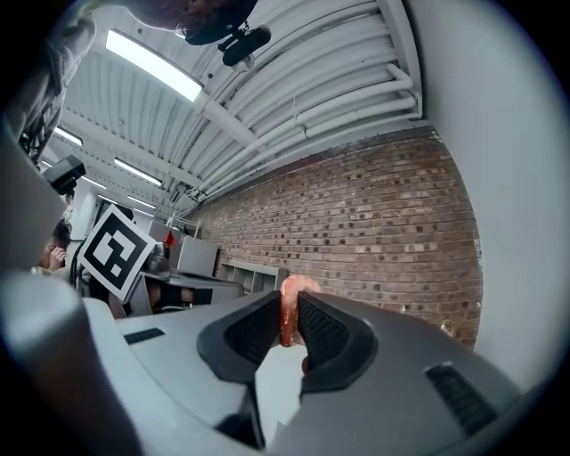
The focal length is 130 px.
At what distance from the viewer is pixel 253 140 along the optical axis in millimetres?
1446

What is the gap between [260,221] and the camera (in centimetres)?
151.7

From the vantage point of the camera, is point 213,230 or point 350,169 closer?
point 350,169

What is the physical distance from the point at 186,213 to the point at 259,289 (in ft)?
13.705

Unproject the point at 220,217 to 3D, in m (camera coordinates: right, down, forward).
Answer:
(-1.190, -0.134, 2.207)

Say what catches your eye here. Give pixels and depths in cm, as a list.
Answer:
- shrimp (289,289): 11.4 cm

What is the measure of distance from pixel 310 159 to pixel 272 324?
1.522 meters

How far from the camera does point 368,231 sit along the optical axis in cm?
83.6

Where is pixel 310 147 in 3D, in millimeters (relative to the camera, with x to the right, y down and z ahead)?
(221, -792, 1249)

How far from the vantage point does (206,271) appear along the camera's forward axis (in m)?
1.626

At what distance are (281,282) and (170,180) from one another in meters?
3.723

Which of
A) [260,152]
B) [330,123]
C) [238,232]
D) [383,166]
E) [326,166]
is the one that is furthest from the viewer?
[238,232]

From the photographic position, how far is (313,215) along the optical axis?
1.131 m

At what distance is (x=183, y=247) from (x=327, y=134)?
6.729 feet

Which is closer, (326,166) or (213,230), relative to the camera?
(326,166)

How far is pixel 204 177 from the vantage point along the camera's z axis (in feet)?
8.407

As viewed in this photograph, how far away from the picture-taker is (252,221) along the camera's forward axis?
1.611 metres

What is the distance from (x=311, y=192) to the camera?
1.222m
